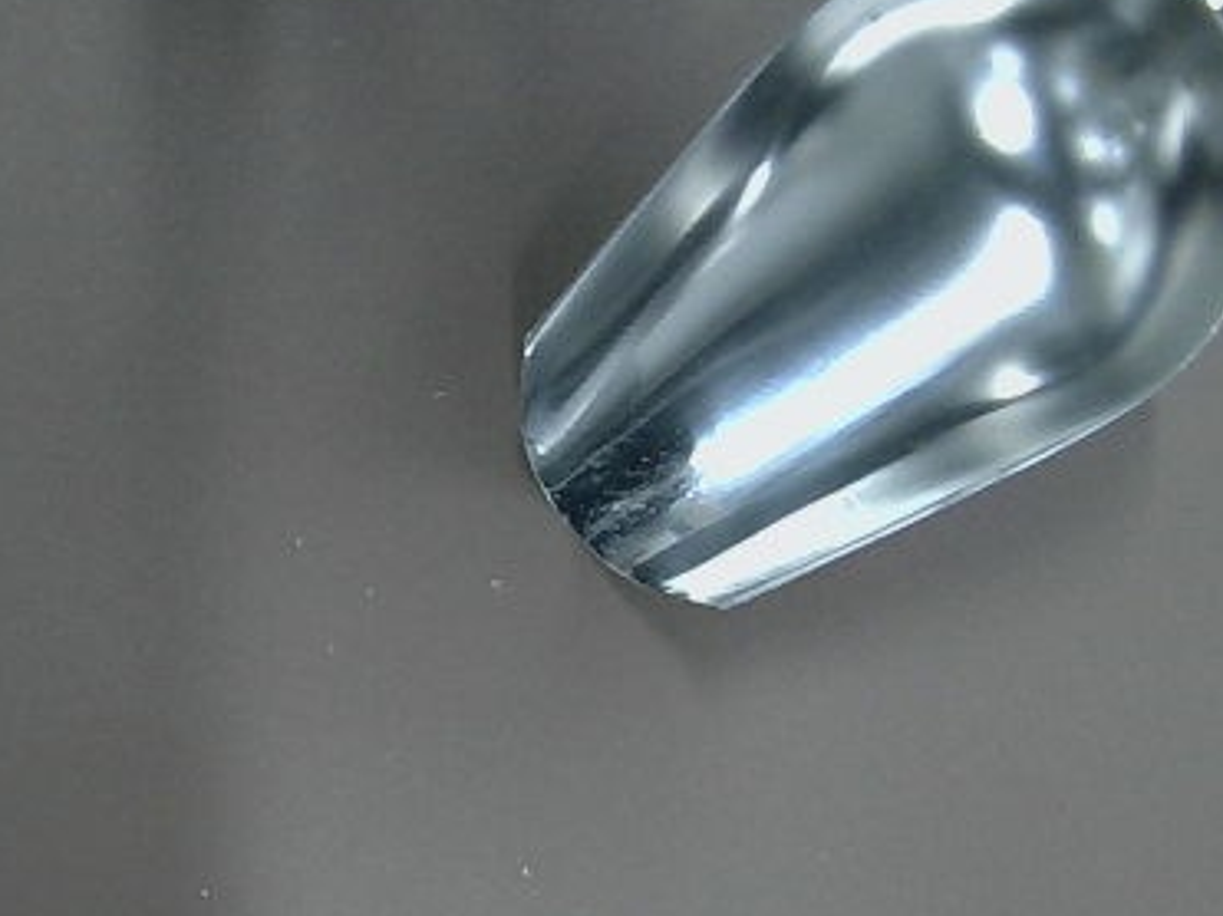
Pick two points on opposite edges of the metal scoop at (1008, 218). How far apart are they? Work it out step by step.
Actual span ≈ 10.0 cm
Endpoints: (804, 24), (1171, 374)
Span in the image = √((1171 − 804)² + (374 − 24)²) = 507 px
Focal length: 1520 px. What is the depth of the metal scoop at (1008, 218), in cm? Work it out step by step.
Distance = focal length × actual span ÷ span in the image = 1520 × 10.0 ÷ 507 = 30.0 cm
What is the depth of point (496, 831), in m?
0.338
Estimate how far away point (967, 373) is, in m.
0.312
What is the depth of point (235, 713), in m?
0.337
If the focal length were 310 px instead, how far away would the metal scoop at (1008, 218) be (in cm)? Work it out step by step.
Distance = focal length × actual span ÷ span in the image = 310 × 10.0 ÷ 507 = 6.1 cm
